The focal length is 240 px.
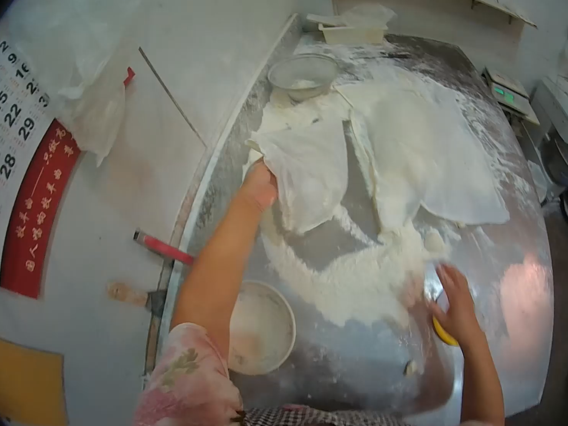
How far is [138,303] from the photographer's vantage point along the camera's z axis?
1.153ft

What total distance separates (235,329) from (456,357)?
50.2 cm

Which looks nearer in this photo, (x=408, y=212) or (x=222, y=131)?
(x=408, y=212)

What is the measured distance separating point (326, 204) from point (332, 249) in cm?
11.4

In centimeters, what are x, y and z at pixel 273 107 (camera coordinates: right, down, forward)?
(-4.1, -37.5, 78.2)

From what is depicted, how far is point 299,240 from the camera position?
0.562m

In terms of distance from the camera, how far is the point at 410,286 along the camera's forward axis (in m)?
0.440

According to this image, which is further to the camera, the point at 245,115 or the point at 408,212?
the point at 245,115

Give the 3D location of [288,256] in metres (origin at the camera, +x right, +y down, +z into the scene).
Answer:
(0.010, 0.104, 0.556)

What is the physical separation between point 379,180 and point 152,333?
0.635 m

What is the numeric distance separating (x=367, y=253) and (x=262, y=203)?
263 mm

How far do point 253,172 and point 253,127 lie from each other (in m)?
0.383

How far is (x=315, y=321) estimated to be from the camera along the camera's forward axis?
475 millimetres

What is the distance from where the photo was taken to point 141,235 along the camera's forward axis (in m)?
0.308

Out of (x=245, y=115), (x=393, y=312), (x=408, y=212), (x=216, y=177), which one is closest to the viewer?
(x=393, y=312)

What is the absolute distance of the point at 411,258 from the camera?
18.40 inches

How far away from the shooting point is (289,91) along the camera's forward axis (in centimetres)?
78.6

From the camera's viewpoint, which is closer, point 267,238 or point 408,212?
point 408,212

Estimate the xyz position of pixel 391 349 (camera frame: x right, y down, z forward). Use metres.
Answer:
(0.221, 0.286, 0.395)

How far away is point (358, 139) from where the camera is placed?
653 millimetres

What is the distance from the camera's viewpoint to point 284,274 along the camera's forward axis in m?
0.542

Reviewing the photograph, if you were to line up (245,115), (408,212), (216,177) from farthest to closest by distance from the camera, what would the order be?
(245,115) > (216,177) > (408,212)

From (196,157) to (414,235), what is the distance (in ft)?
1.769
